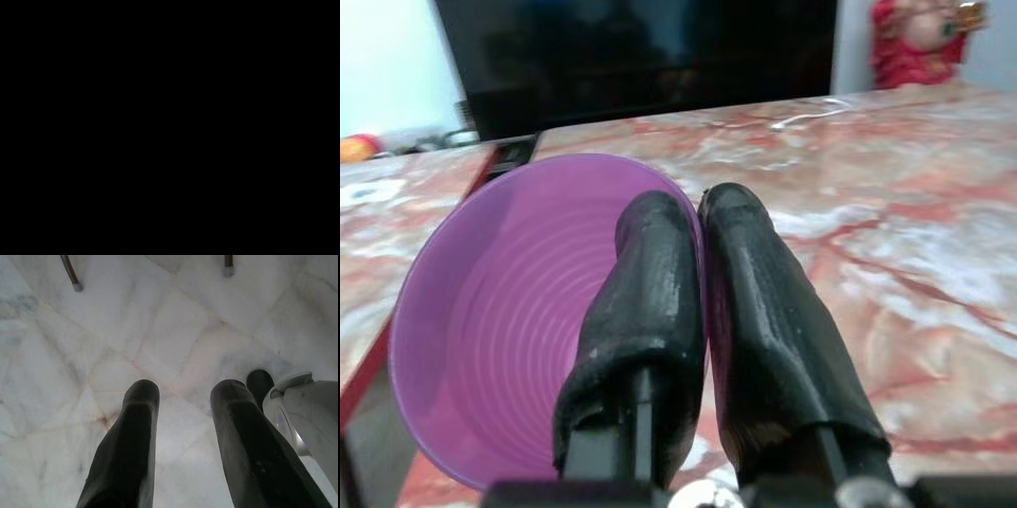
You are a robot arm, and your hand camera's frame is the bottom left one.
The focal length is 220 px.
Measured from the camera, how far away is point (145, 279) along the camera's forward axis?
1.987 feet

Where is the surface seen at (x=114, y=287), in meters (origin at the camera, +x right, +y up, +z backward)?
(-0.162, 0.272, -0.628)

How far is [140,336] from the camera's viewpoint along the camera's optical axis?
0.625 meters

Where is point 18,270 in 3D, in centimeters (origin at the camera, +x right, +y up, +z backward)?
(-49.8, 36.4, -70.6)

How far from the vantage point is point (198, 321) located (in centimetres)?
58.6

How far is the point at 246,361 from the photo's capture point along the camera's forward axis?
0.571 metres

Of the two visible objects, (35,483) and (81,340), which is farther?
(35,483)

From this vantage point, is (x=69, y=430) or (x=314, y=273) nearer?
(x=314, y=273)

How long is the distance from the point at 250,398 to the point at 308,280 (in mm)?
597

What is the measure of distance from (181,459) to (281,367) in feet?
1.229

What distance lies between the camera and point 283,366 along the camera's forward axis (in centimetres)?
55.4

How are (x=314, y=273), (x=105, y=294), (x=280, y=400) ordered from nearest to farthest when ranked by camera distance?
(x=280, y=400) → (x=314, y=273) → (x=105, y=294)

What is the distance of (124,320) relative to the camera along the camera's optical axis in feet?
2.069

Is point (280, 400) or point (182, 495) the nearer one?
point (280, 400)

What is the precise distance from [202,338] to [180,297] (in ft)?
0.423

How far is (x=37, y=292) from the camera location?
69.6 centimetres

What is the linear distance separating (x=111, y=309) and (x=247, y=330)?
392mm

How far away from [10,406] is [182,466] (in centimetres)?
64.5

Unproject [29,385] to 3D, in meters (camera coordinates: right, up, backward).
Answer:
(-0.483, -0.015, -0.738)

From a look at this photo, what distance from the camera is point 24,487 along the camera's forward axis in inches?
31.10

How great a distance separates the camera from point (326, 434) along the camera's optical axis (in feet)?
0.550

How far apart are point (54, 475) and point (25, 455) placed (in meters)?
0.131

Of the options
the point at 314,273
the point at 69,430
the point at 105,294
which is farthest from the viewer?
the point at 69,430
